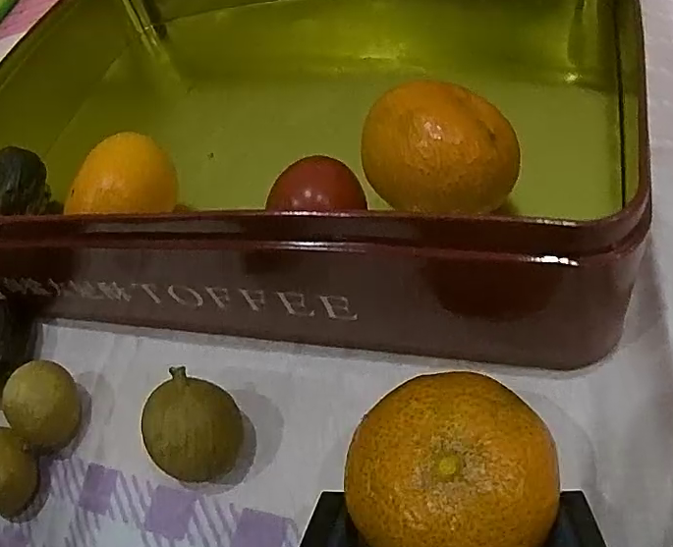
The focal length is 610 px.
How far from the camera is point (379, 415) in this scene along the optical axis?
0.363 feet

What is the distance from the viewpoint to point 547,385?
0.436 ft

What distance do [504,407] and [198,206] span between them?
0.425 feet

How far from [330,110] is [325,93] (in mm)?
11

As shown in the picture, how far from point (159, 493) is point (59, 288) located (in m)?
0.067

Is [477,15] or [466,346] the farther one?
[477,15]

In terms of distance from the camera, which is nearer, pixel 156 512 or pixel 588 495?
pixel 588 495

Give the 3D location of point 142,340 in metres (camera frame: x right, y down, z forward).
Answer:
(-0.058, 0.018, 0.172)

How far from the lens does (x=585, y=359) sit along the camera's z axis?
0.129 meters

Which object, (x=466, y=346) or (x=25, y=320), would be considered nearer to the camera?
(x=466, y=346)

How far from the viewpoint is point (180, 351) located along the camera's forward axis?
0.545 ft

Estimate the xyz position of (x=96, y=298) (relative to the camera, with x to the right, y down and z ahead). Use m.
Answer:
(-0.069, 0.005, 0.164)

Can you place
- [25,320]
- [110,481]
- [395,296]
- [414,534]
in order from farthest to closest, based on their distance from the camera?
[25,320]
[110,481]
[395,296]
[414,534]

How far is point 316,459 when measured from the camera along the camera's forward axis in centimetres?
13.7

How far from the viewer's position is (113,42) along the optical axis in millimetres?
278

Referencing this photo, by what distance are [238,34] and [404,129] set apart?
155 mm

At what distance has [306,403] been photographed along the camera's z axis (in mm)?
147

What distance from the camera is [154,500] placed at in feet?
0.466

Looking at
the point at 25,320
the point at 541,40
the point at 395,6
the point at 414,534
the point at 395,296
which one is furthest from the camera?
the point at 395,6

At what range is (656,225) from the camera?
0.149 meters

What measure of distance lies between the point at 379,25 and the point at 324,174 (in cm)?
11.7

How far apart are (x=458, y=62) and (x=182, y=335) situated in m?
0.136

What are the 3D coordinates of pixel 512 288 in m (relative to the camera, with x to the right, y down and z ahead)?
(0.033, 0.003, 0.112)
